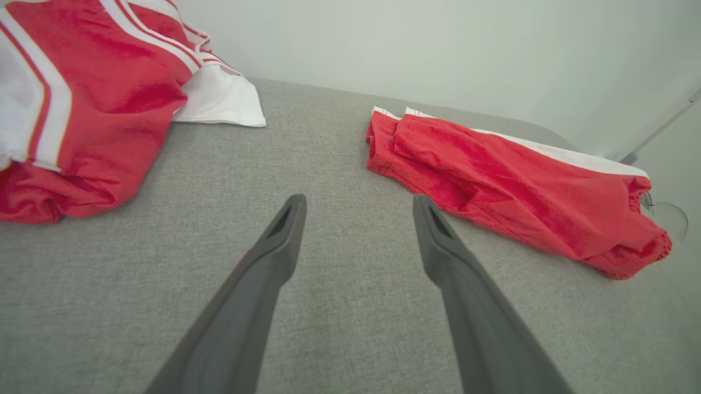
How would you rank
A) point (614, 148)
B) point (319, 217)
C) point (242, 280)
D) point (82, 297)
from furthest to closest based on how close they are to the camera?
point (614, 148), point (319, 217), point (82, 297), point (242, 280)

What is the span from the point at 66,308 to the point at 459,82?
0.68 metres

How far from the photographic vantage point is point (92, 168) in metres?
0.14

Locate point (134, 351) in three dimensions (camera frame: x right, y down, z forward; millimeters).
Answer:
(-98, 74, 114)

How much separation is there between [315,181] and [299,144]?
4.6cm

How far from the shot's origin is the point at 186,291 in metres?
0.14

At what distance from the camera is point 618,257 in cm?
22.2

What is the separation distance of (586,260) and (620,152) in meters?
1.15

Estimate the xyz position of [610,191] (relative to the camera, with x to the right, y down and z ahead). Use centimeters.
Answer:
(22.8, 0.3, 22.6)

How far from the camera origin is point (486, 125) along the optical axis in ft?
1.42

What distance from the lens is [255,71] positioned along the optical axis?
1.507 feet

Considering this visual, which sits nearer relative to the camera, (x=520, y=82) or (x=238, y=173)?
(x=238, y=173)

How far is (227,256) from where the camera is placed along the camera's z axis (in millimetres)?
154

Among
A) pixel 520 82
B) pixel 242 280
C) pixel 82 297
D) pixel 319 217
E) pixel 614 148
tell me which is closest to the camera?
pixel 242 280

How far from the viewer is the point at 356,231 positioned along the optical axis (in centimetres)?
19.3

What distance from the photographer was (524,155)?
27.5 cm

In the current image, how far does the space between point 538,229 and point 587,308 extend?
8.4cm

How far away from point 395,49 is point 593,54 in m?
0.54

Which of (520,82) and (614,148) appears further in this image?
(614,148)

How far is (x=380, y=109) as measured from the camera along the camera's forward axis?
323mm

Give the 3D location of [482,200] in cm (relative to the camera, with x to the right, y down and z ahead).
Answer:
(10.6, 1.0, 21.6)

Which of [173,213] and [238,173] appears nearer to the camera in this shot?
[173,213]

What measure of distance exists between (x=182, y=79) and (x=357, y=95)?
210 mm
